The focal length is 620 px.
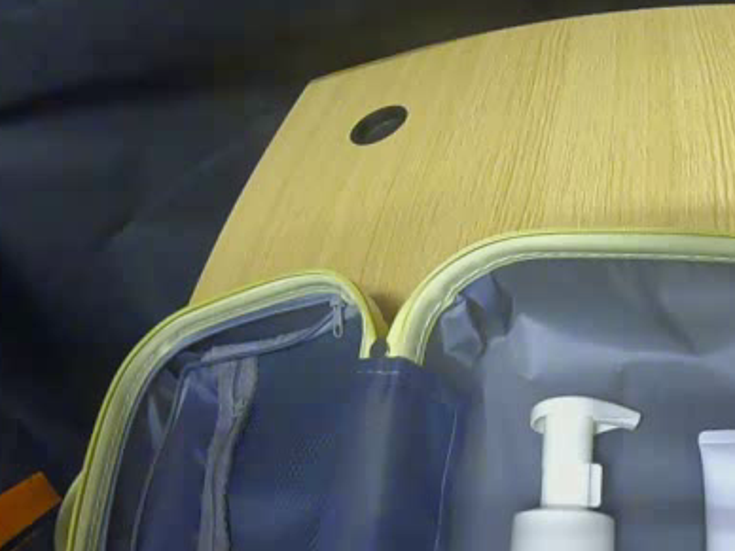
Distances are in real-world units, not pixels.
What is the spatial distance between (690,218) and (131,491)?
404mm

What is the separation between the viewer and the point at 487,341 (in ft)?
1.072

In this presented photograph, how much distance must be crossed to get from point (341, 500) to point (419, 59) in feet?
1.642

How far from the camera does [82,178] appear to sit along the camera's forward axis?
30.64 inches

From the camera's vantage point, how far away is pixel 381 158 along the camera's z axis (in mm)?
519

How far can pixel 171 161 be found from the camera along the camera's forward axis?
2.556 feet

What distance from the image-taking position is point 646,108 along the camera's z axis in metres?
0.410

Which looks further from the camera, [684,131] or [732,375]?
[684,131]

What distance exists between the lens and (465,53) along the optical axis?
55.9 cm

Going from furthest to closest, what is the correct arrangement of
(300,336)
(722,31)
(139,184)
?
1. (139,184)
2. (722,31)
3. (300,336)

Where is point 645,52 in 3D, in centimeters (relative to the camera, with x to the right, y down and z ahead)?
(20.9, -22.8, 44.9)

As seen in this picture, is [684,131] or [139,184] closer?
[684,131]

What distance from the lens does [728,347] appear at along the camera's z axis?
0.261m

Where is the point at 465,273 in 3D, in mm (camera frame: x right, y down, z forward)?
(48, -1, 304)

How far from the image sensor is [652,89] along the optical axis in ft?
1.374

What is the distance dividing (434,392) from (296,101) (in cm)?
53.2

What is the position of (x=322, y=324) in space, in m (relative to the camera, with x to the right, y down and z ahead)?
(-0.026, 0.031, 0.356)

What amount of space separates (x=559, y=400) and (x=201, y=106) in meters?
0.604

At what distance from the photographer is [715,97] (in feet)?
1.268

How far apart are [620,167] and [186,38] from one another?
45.7 centimetres

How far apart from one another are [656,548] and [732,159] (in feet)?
0.943

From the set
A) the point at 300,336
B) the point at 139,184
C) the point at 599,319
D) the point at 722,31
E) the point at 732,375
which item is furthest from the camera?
the point at 139,184

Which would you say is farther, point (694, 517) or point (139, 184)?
point (139, 184)
